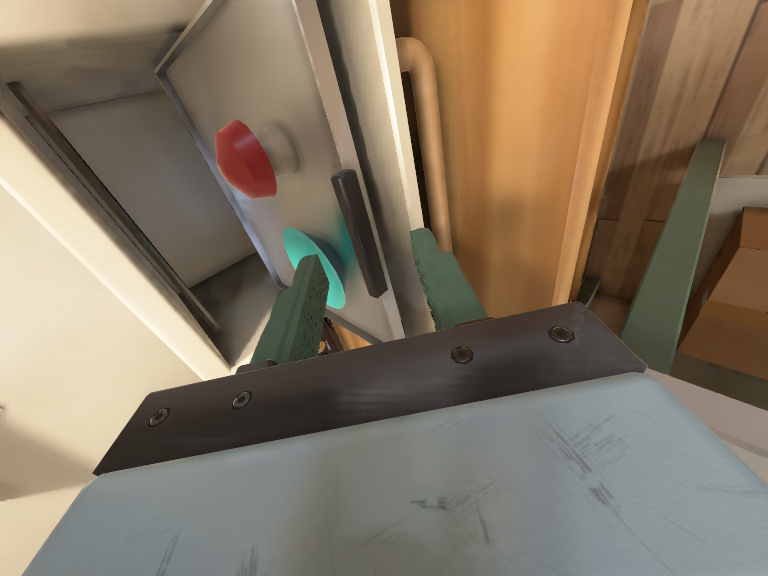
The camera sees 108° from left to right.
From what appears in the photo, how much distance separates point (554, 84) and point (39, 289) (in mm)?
694

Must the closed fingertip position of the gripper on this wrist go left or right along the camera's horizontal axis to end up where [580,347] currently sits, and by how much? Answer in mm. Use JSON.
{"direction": "right", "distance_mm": 47}

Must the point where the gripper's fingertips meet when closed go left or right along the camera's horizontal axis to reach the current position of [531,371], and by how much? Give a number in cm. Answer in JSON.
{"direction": "right", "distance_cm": 3.7}

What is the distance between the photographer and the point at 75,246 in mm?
189

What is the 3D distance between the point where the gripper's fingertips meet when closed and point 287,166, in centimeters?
9.0

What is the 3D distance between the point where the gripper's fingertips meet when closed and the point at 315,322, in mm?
49

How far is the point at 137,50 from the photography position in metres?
0.206

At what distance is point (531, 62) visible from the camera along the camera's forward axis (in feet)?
0.434

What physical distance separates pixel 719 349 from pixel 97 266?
105.8 cm

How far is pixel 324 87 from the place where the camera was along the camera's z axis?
0.126 meters

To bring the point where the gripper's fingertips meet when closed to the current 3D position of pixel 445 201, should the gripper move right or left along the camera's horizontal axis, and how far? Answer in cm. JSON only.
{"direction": "right", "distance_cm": 5.3}

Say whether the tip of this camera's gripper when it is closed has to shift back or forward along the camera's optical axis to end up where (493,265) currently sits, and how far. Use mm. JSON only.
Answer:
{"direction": "forward", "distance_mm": 64}

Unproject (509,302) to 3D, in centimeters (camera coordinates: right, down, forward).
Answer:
(10.2, 1.2, 22.5)

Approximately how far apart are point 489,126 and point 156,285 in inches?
10.75

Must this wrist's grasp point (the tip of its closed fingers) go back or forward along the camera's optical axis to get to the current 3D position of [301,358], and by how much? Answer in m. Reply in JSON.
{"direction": "back", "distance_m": 0.053}

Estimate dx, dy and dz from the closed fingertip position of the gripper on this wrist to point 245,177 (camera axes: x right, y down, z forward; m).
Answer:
(-0.073, -0.049, 0.013)

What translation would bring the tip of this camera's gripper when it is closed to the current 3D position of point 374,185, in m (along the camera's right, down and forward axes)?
(0.003, -0.048, 0.022)

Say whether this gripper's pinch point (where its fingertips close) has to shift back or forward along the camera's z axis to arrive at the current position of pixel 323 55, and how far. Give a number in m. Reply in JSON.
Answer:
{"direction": "back", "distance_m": 0.030}

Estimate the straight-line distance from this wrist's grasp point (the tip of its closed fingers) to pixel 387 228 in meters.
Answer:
0.046

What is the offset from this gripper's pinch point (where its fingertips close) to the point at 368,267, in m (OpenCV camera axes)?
(0.000, 0.004, 0.017)
